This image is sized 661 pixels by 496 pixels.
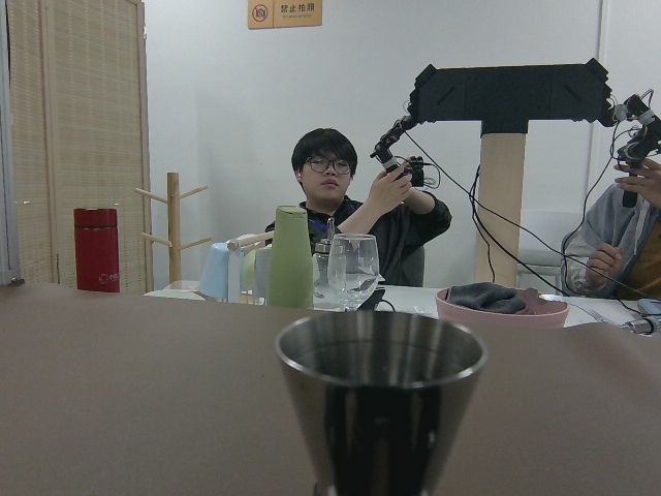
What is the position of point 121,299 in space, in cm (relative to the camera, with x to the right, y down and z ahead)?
(-29.5, 6.8, 67.6)

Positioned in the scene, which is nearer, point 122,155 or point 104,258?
point 104,258

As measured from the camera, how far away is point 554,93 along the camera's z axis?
1.076 m

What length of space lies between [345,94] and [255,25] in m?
0.609

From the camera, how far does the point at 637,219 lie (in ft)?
4.287

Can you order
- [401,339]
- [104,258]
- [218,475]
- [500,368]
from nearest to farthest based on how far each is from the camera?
1. [401,339]
2. [218,475]
3. [500,368]
4. [104,258]

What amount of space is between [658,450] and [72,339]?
1.711ft

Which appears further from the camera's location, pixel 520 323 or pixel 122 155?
pixel 122 155

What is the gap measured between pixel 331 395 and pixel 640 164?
1.212m

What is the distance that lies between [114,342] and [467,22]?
7.808ft

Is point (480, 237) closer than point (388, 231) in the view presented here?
Yes

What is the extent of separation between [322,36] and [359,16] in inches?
8.38

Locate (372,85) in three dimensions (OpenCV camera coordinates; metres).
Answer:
(0.212, -0.851, 2.470)

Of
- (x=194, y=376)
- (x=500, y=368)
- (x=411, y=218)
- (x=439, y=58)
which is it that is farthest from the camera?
(x=439, y=58)

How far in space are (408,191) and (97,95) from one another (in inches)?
45.42

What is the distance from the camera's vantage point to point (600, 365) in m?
0.455

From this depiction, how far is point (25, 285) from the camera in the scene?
0.742m

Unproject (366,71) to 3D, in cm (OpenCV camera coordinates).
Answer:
(18.0, -91.9, 246.8)

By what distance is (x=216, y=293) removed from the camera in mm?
809

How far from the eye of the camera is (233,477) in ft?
0.895

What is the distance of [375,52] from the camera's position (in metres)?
2.446

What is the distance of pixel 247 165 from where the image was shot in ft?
8.717

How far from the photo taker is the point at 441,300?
78.3 centimetres
